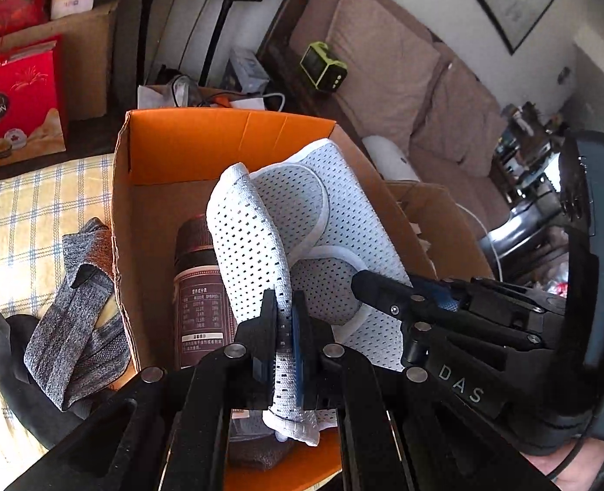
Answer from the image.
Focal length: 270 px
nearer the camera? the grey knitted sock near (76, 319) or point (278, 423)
I'd say point (278, 423).
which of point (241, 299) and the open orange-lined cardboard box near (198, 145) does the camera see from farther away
That's the open orange-lined cardboard box near (198, 145).
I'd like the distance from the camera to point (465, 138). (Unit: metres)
1.17 metres or so.
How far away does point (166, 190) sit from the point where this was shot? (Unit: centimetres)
The depth is 25 centimetres.
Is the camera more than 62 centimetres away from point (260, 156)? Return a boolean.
false
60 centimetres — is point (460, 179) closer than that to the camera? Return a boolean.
false
